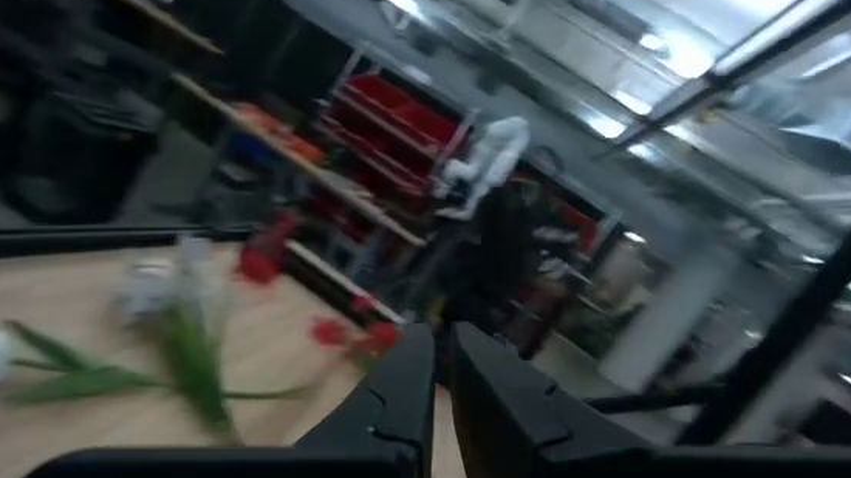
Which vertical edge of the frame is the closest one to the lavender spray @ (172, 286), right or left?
left
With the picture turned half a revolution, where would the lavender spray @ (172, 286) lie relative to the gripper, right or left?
right
